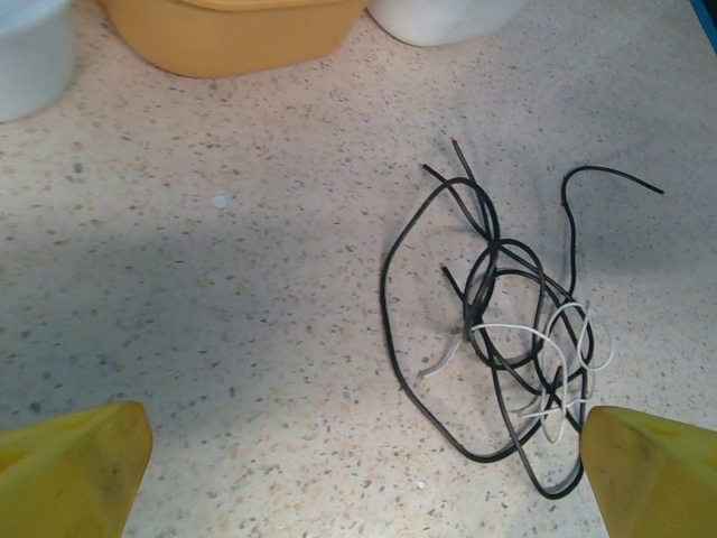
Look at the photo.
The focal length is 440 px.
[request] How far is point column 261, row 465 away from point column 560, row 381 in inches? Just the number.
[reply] 7.4
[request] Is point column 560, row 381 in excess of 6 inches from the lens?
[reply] Yes.
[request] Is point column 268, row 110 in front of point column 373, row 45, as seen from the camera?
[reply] Yes.
